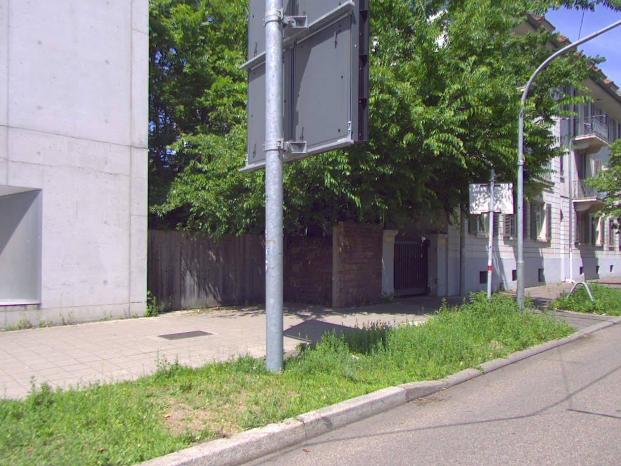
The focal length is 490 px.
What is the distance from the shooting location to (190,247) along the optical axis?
39.6 ft

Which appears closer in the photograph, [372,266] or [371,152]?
[371,152]

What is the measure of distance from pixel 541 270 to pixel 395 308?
547 inches

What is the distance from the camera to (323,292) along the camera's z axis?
13490 mm

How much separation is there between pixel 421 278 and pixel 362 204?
22.9 ft

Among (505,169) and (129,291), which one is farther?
(505,169)

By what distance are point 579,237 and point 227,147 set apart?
23948mm

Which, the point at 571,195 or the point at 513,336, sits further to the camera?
the point at 571,195

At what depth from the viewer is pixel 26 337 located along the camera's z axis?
7.88m

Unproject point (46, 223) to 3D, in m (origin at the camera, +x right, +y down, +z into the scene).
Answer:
(-5.05, -0.18, 9.00)

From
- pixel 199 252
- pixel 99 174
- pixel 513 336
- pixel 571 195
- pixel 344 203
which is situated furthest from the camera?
pixel 571 195

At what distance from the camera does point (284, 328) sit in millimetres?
9184

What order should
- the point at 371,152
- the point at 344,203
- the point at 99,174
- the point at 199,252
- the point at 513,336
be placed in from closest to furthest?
the point at 513,336, the point at 99,174, the point at 371,152, the point at 199,252, the point at 344,203

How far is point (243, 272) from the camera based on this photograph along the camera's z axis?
43.2 feet

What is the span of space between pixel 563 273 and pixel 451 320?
1930cm

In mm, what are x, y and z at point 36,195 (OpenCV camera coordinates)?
(-5193, -679, 8898)

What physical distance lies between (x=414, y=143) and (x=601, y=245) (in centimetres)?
2597

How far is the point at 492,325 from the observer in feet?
30.3

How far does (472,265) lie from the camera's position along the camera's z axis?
18.1 meters

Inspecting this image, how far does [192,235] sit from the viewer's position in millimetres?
11695

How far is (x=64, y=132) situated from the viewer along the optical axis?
30.5 feet

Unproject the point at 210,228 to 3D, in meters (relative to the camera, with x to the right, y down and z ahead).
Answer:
(-2.48, -0.10, 11.88)

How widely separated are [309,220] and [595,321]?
713cm
